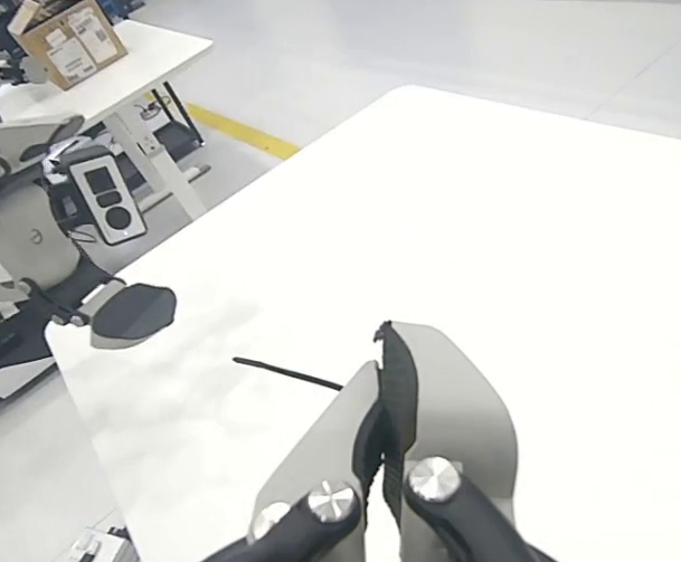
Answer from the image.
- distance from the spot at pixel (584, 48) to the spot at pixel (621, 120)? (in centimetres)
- Close to 49.6 centimetres.
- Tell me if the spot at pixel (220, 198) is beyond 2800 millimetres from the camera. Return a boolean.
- false
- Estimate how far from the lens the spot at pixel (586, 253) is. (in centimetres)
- About 40.4 centimetres.
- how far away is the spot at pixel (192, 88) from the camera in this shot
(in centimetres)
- The camera is 317.9 centimetres from the spot at pixel (192, 88).
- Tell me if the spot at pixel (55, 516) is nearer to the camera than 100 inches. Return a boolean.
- true
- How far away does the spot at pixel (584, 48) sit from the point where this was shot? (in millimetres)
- 1890 millimetres.
